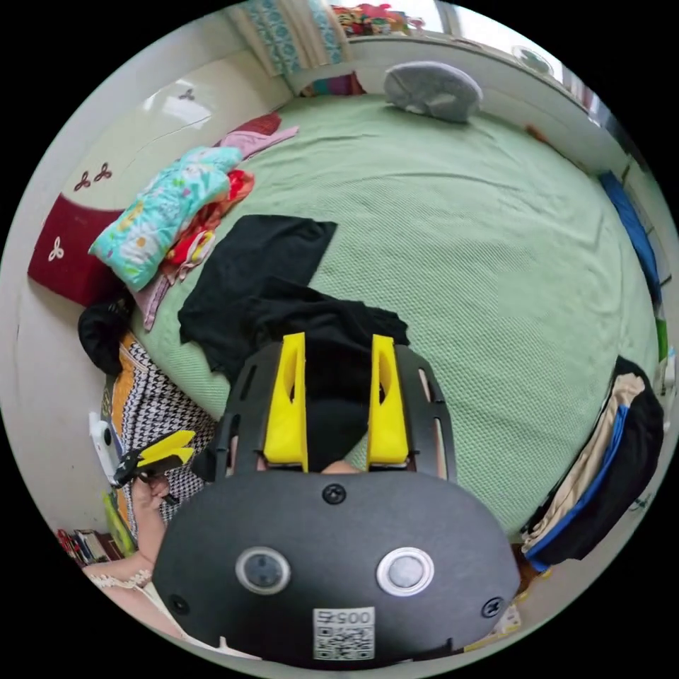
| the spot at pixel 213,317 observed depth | 37.5 centimeters |
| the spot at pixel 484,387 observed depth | 24.5 centimeters |
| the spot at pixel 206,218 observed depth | 46.7 centimeters |
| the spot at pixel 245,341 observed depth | 34.9 centimeters |
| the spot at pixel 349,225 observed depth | 35.1 centimeters |
